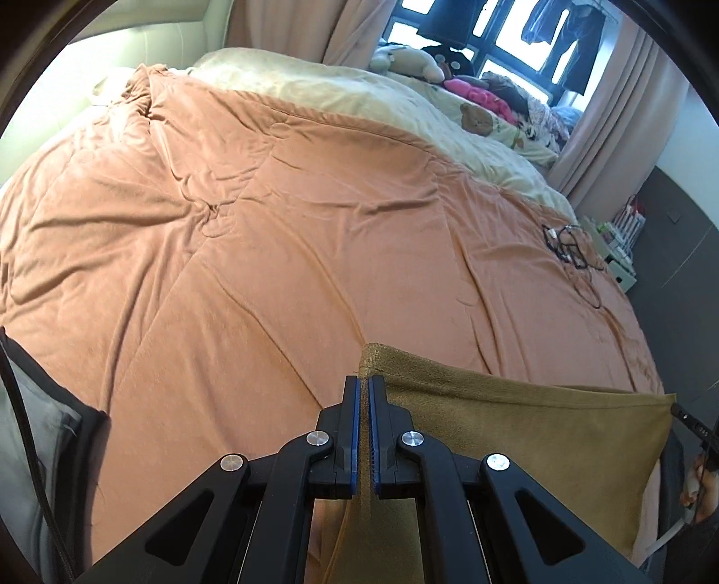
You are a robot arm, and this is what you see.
Query: depth from camera for the mustard-brown garment @ (517, 431)
Result: 185 mm.
Query: Is the orange bedspread @ (270, 252) more than 640 mm from where the picture was taken? Write 1 for yes and 0 for no.
Result: 0
Query: Give me the range from the camera to the surface at (595, 263).
Result: 695 mm.
Query: Give me the depth of the surface at (301, 397).
Result: 247 mm.
Query: What's farther from the viewpoint: the surface at (241, 339) or the surface at (266, 453)?
Result: The surface at (241, 339).
Query: which one is more distant the surface at (223, 321) or the surface at (145, 460)
Result: The surface at (223, 321).
Query: Estimate depth: the surface at (485, 385).
Result: 193 mm.
